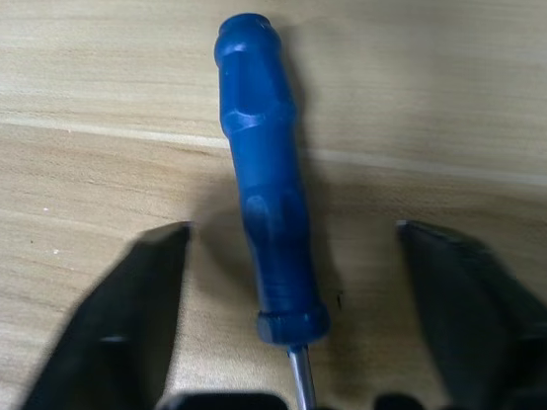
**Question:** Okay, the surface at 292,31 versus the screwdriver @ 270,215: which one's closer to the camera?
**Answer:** The screwdriver @ 270,215.

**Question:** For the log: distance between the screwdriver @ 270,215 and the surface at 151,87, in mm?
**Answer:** 66 millimetres.

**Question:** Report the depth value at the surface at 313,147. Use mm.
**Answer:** 119 millimetres.

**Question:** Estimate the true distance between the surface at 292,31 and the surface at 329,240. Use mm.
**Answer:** 70 millimetres.

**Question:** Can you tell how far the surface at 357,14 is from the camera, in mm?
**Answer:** 126 millimetres.

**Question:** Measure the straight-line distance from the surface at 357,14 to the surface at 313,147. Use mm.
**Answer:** 48 millimetres.

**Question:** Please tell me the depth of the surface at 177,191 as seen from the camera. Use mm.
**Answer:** 122 millimetres.

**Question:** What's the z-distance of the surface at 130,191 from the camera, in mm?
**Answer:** 123 millimetres.

